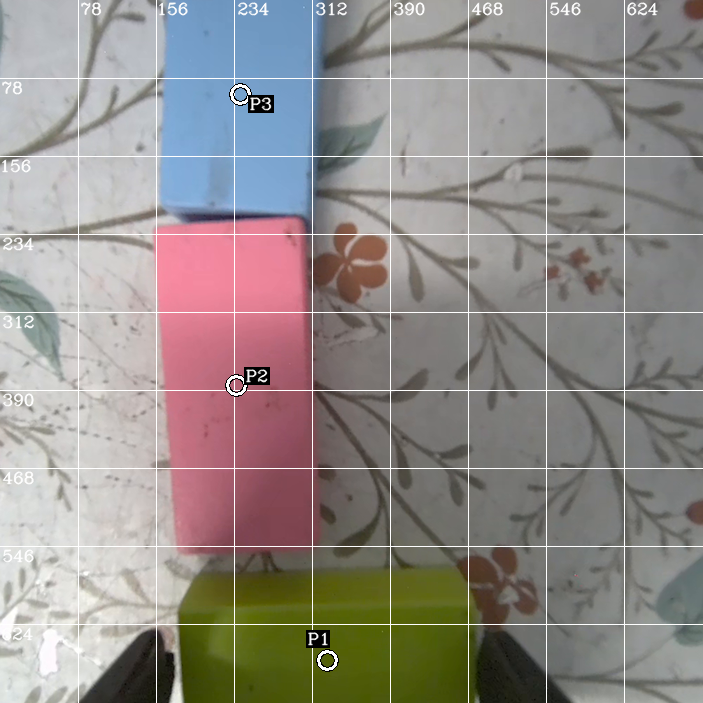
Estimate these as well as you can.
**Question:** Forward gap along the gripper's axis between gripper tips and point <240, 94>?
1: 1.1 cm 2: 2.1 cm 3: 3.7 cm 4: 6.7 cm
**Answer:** 3

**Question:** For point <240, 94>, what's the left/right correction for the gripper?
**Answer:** left: 1.7 cm

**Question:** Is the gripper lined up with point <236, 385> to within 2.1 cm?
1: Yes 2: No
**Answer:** 2

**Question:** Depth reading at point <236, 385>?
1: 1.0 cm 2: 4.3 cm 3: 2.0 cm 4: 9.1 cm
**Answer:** 4

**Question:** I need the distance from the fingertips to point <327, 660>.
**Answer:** 0.2 cm

